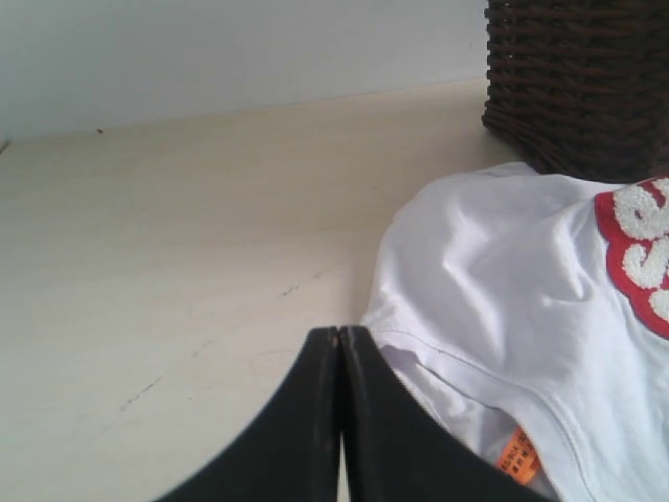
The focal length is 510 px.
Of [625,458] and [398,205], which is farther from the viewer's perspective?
[398,205]

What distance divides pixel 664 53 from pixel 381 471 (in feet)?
1.31

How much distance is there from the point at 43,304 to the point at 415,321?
28.2cm

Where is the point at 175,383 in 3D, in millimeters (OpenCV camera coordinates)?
(-98, 97, 322)

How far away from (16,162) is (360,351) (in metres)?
0.64

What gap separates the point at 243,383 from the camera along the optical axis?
1.038 feet

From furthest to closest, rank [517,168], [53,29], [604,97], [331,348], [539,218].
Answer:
[53,29]
[517,168]
[604,97]
[539,218]
[331,348]

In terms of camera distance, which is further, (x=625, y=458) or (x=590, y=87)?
(x=590, y=87)

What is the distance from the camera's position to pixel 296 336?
342mm

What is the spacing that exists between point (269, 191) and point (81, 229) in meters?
0.17

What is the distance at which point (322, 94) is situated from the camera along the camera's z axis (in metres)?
0.66

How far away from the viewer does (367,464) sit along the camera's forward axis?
0.217ft

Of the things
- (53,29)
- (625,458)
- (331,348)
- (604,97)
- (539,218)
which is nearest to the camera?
(331,348)

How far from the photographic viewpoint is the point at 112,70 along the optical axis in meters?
0.62

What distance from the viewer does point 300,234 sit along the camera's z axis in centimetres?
43.5

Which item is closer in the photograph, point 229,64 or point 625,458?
point 625,458

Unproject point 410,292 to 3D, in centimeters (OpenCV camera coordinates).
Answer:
(5.2, 4.3, 34.6)

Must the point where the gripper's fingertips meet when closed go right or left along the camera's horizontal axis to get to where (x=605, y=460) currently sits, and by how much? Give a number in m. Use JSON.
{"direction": "right", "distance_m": 0.126}

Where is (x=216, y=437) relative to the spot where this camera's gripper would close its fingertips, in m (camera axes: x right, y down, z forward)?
(-0.066, 0.085, 0.169)

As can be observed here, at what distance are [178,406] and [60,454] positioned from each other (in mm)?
66

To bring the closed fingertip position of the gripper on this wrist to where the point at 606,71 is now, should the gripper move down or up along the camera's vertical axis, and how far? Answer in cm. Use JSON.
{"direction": "up", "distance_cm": 14.6}

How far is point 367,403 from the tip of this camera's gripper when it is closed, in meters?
0.04

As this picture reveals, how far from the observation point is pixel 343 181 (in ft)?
1.64

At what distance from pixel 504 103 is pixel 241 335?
335 mm

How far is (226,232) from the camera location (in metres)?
0.45

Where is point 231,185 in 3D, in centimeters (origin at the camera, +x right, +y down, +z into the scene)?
(-10.1, -4.2, 51.4)

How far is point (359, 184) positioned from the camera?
490 mm
